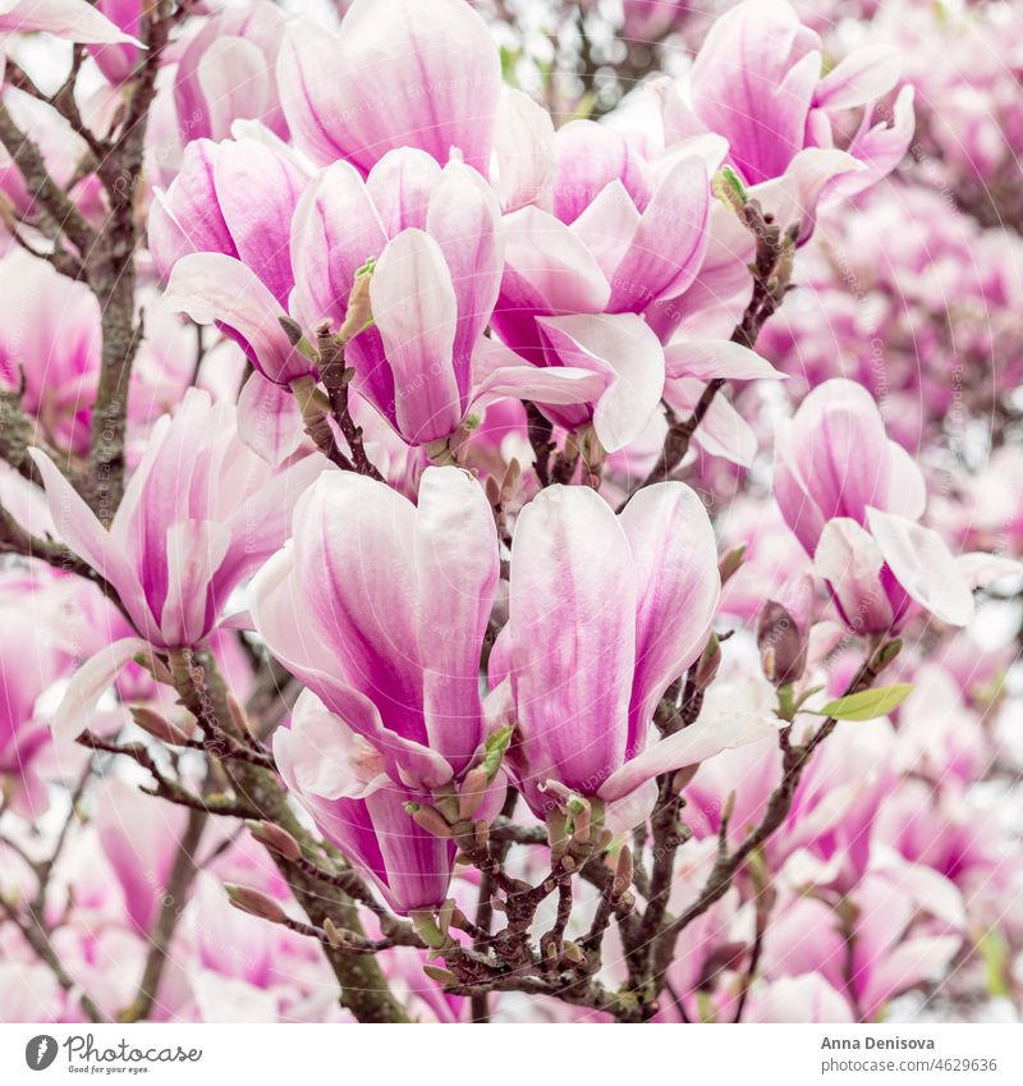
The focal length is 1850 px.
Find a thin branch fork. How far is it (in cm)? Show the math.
Location: (765, 825)
Edge pixels: (652, 981), (882, 646)
Size in the image = √((882 − 652)² + (981 − 646)²) = 406 px
True size ≈ 12.7 cm
Depth = focal length × true size / size in the image = 1850 × 12.7 / 406 = 57.9 cm
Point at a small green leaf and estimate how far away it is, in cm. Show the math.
Location: (866, 702)
Edge pixels: (808, 711), (912, 688)
Size in the image = √((912 − 808)² + (711 − 688)²) = 107 px
True size ≈ 3.2 cm
Depth = focal length × true size / size in the image = 1850 × 3.2 / 107 = 55.3 cm
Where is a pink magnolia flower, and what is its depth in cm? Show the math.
Location: (175, 535)
Edge pixels: (55, 729), (239, 440)
Size in the image = √((239 − 55)² + (729 − 440)²) = 343 px
True size ≈ 9.7 cm
Depth = focal length × true size / size in the image = 1850 × 9.7 / 343 = 52.3 cm
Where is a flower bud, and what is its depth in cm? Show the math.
Location: (785, 632)
Edge pixels: (776, 686), (797, 577)
Size in the image = √((797 − 776)² + (686 − 577)²) = 111 px
True size ≈ 3.4 cm
Depth = focal length × true size / size in the image = 1850 × 3.4 / 111 = 56.7 cm
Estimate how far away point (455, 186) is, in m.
0.469
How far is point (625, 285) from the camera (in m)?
0.500
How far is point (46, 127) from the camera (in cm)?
69.5
